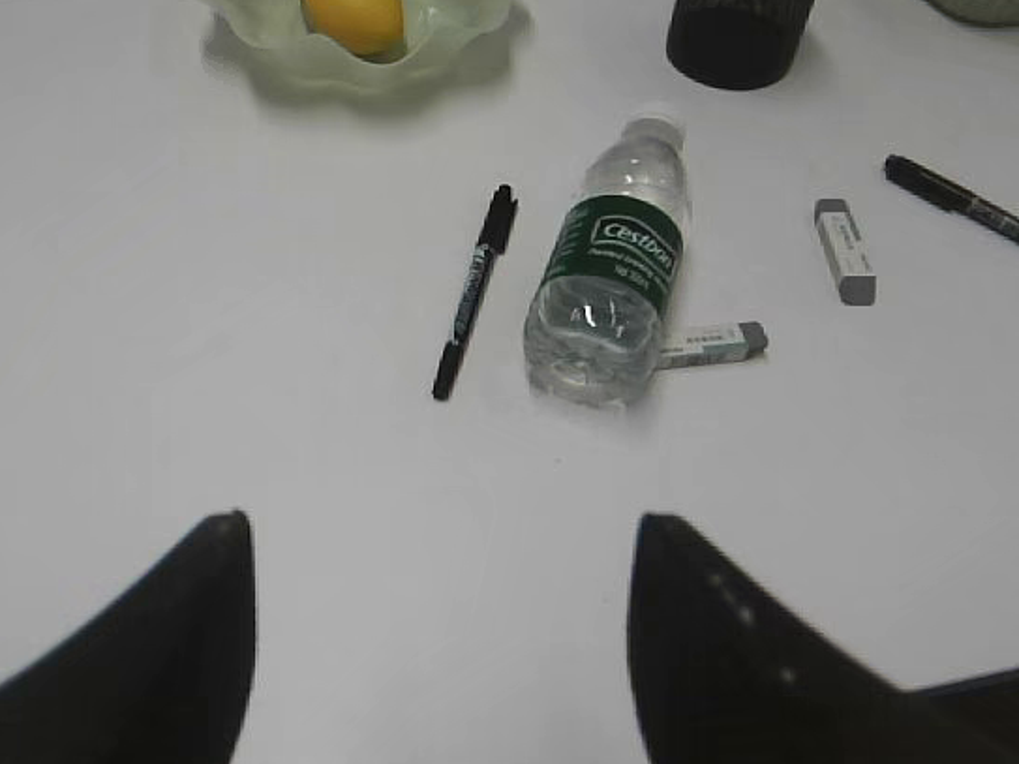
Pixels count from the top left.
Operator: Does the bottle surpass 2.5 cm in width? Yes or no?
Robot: Yes
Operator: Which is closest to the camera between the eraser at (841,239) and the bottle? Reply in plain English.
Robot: It looks like the bottle is nearer.
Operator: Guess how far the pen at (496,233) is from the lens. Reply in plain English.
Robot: That's 48 cm.
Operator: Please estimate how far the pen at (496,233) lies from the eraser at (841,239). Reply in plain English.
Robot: My estimate is 17 cm.
